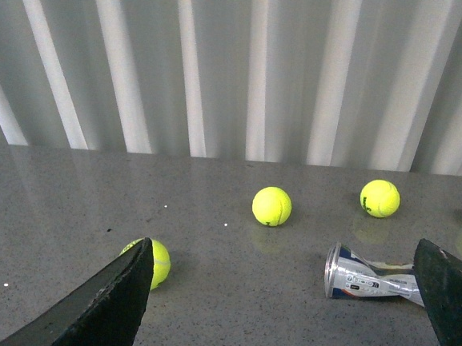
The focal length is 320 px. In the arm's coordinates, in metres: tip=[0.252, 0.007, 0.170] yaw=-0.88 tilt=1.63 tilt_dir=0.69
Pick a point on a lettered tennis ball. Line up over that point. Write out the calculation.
Lettered tennis ball: pixel (272, 202)
Where the gripper would land: below the image
Gap right in the image ≈ 0.031 m
Gap up in the image ≈ 0.381 m
Image right, in the arm's axes = (cos(yaw), sin(yaw)) = (cos(-0.88), sin(-0.88)) = (0.637, -0.771)
Image up, in the arm's axes = (-sin(yaw), cos(yaw)) = (0.771, 0.637)
Move = gap right × image right + gap up × image up = 0.031 × (0.637, -0.771) + 0.381 × (0.771, 0.637) = (0.313, 0.219) m
New position = tip + move = (0.252, 0.007) + (0.313, 0.219) = (0.565, 0.226) m
Distance to move = √(0.313² + 0.219²) = 0.382 m
Lined up before the move (within 0.02 m)? 0.382 ≥ 0.02, so no
